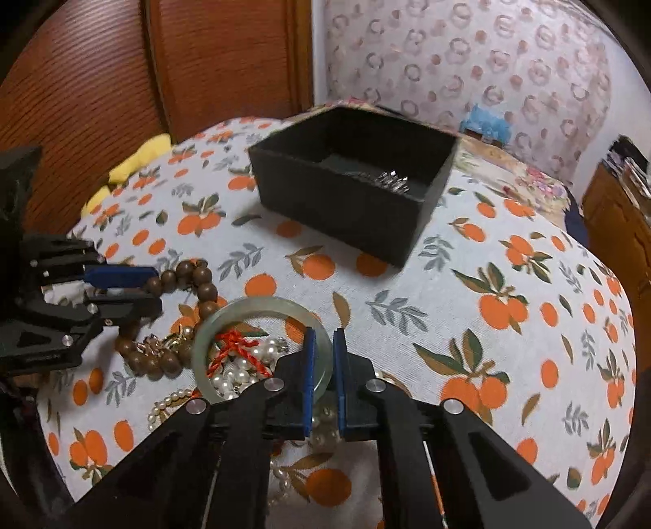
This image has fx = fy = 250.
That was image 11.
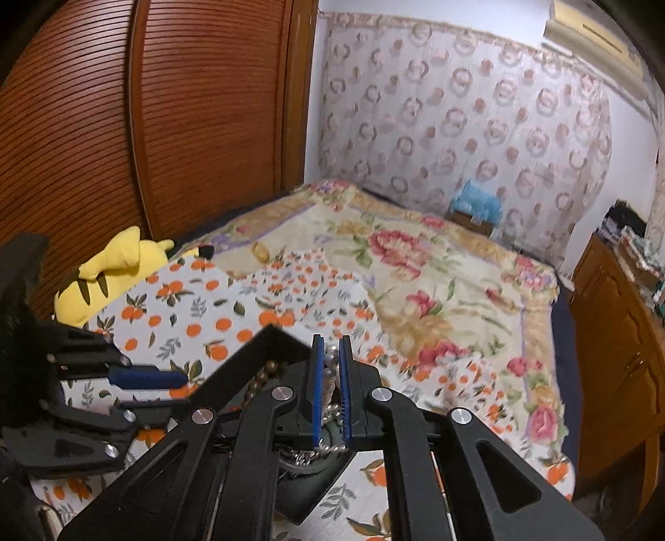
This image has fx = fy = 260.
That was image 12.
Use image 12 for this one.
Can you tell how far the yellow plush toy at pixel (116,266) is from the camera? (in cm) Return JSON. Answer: {"estimate_cm": 47.9}
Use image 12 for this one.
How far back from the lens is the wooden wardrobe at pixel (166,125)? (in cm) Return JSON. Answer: {"estimate_cm": 60.8}
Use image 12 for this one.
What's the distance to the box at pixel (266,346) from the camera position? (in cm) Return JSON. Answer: {"estimate_cm": 23.7}
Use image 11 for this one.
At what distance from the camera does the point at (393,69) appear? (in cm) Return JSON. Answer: {"estimate_cm": 141.1}
